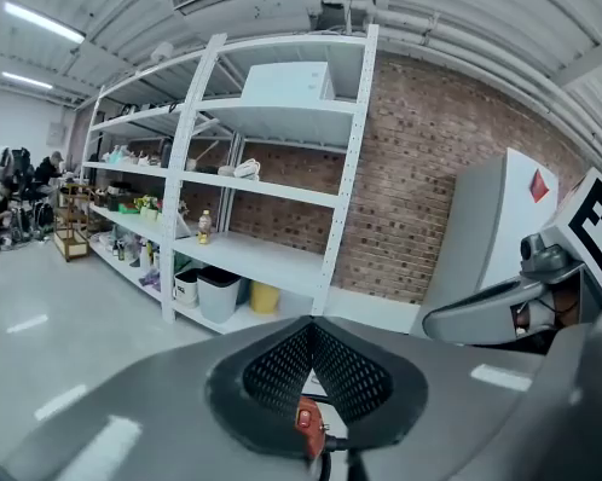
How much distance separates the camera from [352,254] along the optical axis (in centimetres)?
141.2

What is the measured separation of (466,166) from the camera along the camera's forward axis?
3.575 feet

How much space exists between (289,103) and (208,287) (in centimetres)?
101.8

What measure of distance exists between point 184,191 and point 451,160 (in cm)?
246.3

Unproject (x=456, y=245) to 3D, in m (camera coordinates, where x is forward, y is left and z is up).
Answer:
(1.000, -1.045, -0.050)

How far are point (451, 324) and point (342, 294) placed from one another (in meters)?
1.411

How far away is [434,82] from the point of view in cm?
101.5

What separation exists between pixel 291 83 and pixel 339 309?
1581 mm

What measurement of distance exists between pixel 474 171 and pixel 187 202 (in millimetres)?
2424

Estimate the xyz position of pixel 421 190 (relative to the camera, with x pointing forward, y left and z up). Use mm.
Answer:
(1218, -931, 383)

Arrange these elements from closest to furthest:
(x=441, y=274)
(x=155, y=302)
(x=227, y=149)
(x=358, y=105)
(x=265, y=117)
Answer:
(x=358, y=105) < (x=265, y=117) < (x=441, y=274) < (x=155, y=302) < (x=227, y=149)

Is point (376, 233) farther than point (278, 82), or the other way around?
point (376, 233)

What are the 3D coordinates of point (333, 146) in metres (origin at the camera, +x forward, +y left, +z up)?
(1.236, -0.233, 0.693)

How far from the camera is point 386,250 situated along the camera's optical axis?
134.9cm

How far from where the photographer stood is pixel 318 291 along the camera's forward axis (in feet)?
2.661

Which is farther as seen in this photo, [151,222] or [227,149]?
[227,149]

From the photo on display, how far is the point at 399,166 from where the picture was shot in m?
1.228

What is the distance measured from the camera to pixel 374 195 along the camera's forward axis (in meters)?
1.307

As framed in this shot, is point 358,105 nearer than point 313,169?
Yes

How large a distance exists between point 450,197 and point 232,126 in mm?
1747

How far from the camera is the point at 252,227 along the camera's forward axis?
1.561 meters

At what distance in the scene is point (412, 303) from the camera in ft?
4.417

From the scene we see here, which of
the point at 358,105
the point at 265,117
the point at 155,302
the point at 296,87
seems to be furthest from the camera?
the point at 155,302
